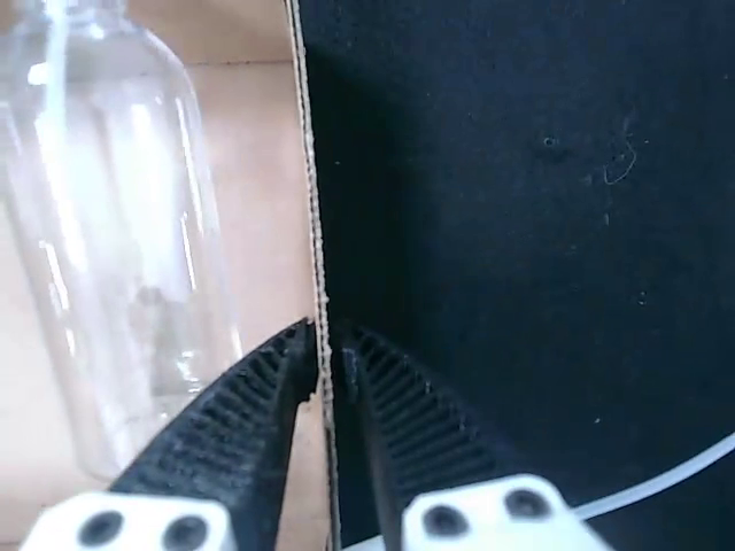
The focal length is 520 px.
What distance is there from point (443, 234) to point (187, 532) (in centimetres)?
11.0

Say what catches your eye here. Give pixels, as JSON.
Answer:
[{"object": "cardboard box", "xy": [270, 149]}]

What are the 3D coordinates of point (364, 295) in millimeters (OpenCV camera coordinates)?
(1, 8, 160)

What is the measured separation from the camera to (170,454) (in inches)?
3.62

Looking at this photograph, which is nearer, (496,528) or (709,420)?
(496,528)

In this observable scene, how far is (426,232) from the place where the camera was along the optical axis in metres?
0.161

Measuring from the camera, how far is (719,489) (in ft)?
0.503

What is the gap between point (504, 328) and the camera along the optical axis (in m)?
0.159

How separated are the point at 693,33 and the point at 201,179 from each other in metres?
0.161

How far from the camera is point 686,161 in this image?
0.161 metres

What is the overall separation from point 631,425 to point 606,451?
11mm

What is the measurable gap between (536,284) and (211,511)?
11.5 centimetres

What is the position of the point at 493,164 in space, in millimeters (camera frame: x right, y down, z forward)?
(41, -33, 162)

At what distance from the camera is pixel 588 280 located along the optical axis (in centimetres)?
15.9

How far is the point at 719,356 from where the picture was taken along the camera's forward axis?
0.157 metres

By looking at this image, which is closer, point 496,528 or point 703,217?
point 496,528

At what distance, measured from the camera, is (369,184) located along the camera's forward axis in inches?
6.40
